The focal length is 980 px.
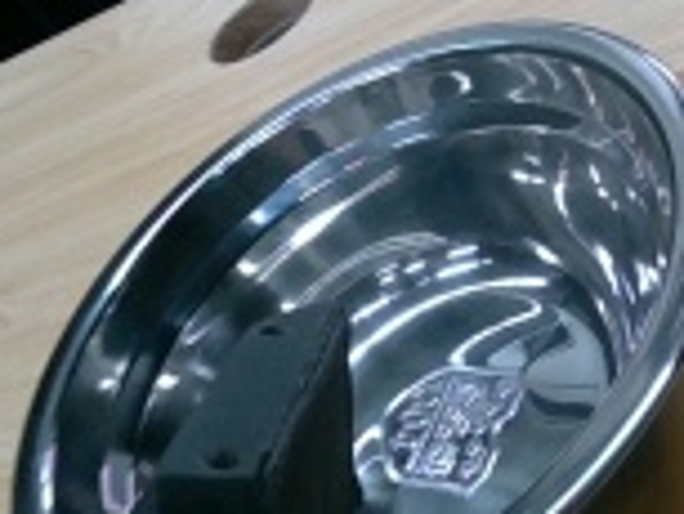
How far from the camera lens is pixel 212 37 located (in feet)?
1.36

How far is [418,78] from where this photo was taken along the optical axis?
215 millimetres

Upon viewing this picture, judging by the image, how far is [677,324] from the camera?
0.12 meters

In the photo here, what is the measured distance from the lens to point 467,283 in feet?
0.69

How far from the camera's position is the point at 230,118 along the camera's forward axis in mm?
356

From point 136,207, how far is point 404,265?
155 mm

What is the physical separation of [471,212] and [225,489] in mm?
147

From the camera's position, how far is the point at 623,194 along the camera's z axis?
18.0 cm

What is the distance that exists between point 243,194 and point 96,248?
129 millimetres

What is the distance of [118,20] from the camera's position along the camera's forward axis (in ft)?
1.62

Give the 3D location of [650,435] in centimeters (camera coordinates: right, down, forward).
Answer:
(5.6, 3.2, 16.8)

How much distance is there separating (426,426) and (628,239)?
0.05 metres

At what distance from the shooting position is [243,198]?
0.23 meters

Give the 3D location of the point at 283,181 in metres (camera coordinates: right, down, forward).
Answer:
(-0.012, -0.017, 0.230)

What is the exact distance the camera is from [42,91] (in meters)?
0.48

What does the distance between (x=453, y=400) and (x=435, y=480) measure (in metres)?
0.02

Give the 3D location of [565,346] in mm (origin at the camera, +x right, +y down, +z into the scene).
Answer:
(44, 17, 185)
